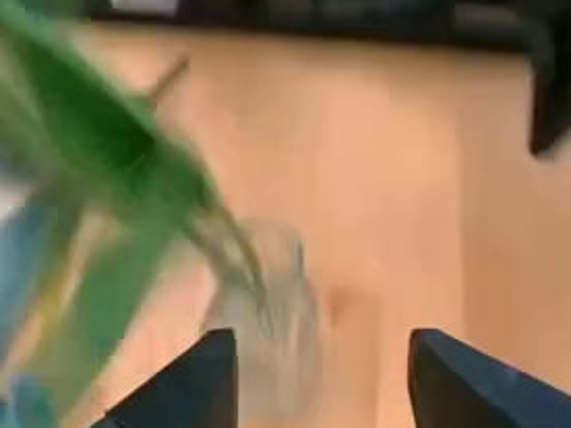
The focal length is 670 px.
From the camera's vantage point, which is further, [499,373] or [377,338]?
[377,338]

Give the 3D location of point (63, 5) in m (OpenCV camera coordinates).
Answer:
(-0.168, -0.157, 0.508)

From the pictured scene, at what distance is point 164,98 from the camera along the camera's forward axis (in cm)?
46.2

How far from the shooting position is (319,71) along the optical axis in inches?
18.80

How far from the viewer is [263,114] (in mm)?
453

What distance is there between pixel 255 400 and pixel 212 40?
10.85 inches

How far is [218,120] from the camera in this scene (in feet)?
1.47

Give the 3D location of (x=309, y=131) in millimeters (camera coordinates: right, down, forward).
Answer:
(15, -54, 445)

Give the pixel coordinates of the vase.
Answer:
(272,325)

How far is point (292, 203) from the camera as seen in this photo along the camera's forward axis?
0.41 metres

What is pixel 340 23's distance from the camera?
489mm

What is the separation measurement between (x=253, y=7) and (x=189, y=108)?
0.306ft

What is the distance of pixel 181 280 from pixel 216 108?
0.440ft

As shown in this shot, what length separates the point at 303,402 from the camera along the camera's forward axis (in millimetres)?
335

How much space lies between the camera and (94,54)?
488 mm

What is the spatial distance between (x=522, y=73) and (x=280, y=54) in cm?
16.9

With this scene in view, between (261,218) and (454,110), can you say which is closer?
(261,218)

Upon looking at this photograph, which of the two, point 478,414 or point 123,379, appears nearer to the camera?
point 478,414
